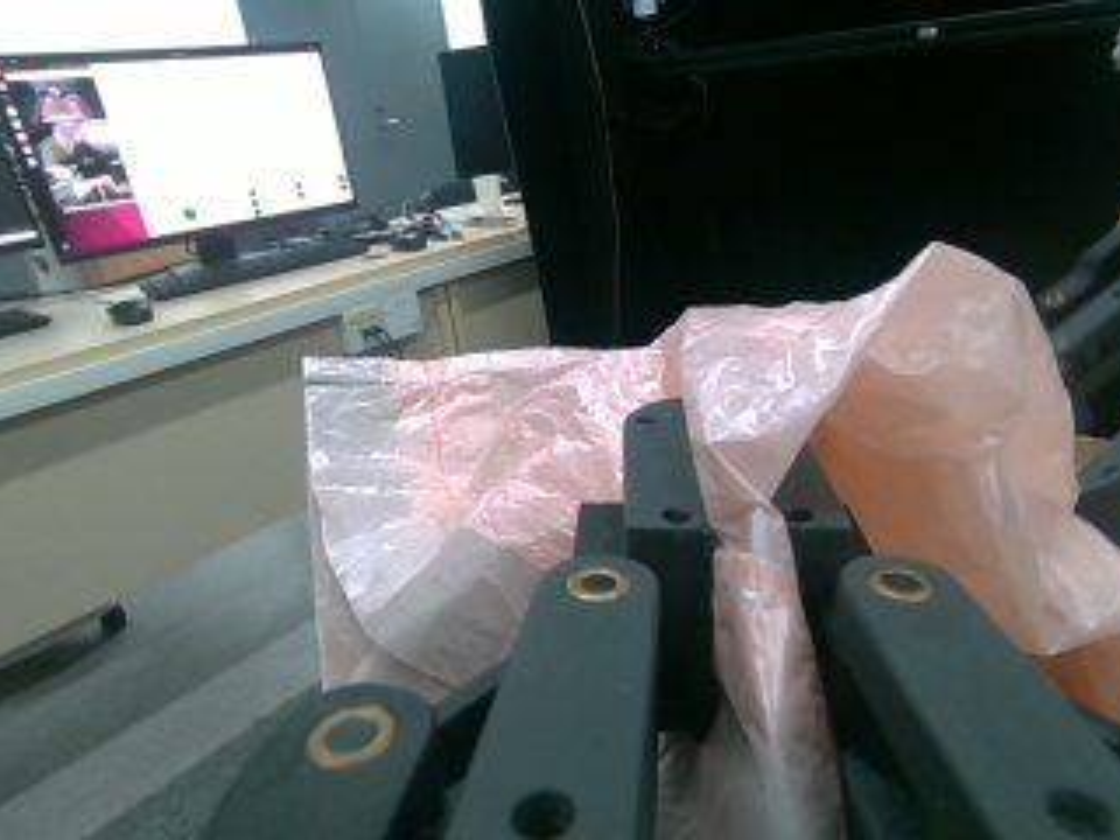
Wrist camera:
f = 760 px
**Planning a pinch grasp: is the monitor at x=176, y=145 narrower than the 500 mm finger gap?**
yes

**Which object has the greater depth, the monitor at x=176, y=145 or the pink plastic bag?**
My answer is the monitor.

